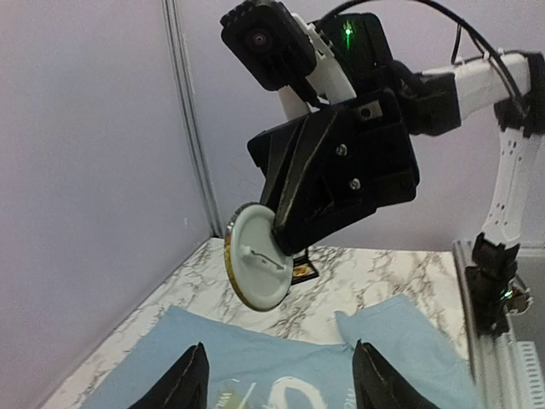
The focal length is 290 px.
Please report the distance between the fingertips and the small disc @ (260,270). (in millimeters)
About 34 mm
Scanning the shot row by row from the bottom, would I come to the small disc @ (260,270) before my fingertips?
No
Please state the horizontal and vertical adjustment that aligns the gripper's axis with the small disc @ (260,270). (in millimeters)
Left 8 mm, up 23 mm
